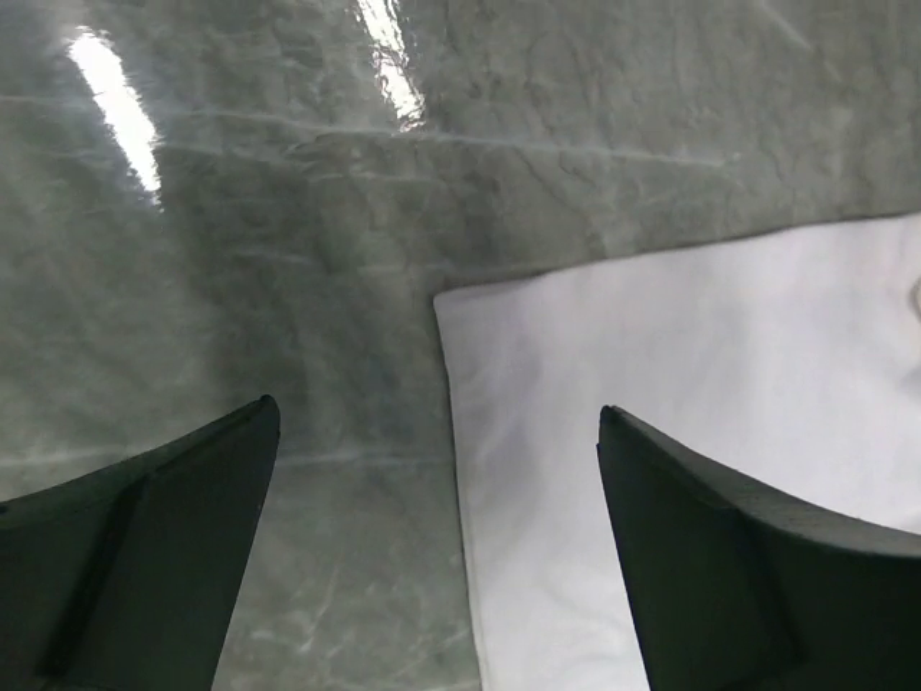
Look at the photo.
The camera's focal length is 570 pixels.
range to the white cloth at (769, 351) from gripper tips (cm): 14
